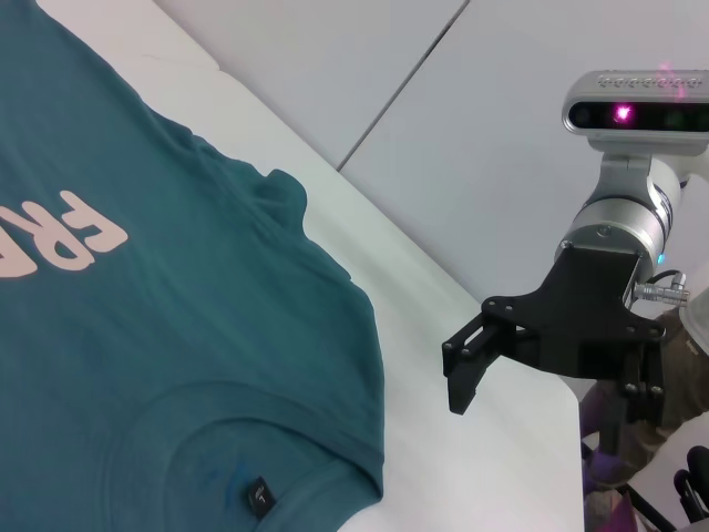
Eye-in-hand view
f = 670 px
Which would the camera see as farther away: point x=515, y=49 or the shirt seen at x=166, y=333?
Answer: My answer is point x=515, y=49.
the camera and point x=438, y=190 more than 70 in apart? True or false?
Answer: false
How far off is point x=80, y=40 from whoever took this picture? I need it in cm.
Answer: It's about 58.5 cm away.
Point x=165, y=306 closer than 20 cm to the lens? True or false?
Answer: false
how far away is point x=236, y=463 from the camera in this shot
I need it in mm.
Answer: Approximately 326 mm.
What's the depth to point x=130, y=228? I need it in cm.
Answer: Looks like 42.2 cm.
